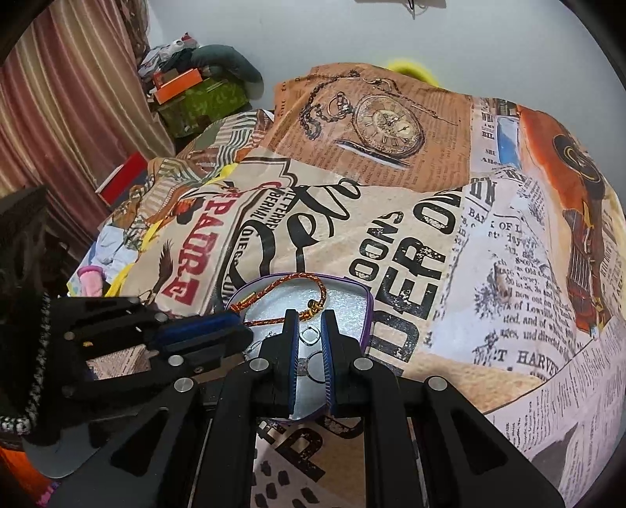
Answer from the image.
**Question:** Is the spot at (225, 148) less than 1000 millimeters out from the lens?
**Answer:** Yes.

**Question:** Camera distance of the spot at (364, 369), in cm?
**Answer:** Around 7.5 centimeters.

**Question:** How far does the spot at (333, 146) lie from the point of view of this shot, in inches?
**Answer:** Around 13.8 inches.

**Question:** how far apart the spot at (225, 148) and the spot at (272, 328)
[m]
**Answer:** Around 0.799 meters.

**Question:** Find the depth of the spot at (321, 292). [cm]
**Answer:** Around 15.3 centimeters.

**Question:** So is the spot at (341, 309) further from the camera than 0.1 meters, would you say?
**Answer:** Yes.

